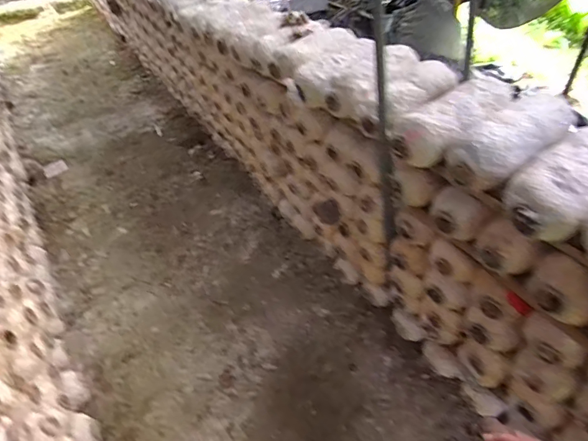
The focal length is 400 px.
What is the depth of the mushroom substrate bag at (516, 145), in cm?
93.2
